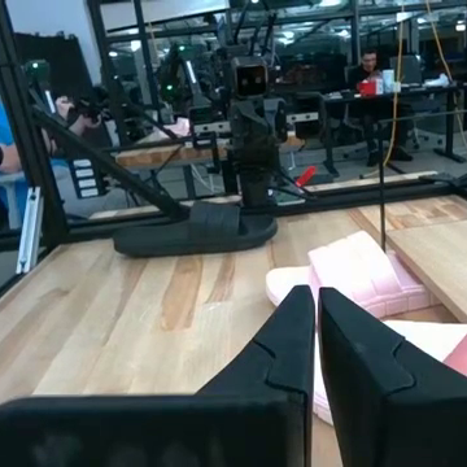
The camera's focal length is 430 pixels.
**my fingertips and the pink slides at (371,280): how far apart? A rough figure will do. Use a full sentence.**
Measured from the fingertips, the pink slides at (371,280) is 0.32 metres away.

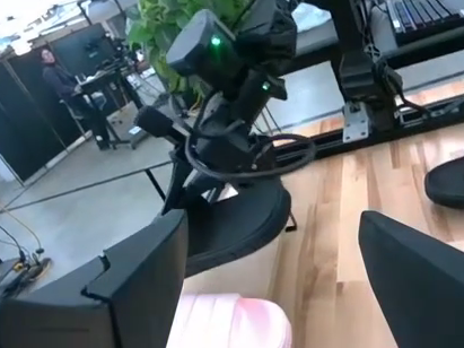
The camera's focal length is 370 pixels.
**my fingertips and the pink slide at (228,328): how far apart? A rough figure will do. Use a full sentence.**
Measured from the fingertips, the pink slide at (228,328) is 0.30 metres away.

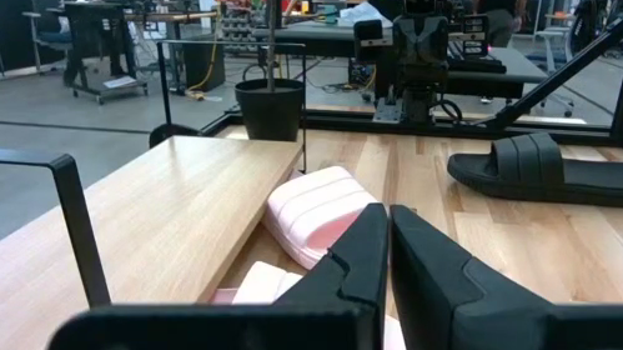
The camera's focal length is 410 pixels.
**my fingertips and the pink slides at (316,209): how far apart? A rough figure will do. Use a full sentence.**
Measured from the fingertips, the pink slides at (316,209) is 0.29 metres away.

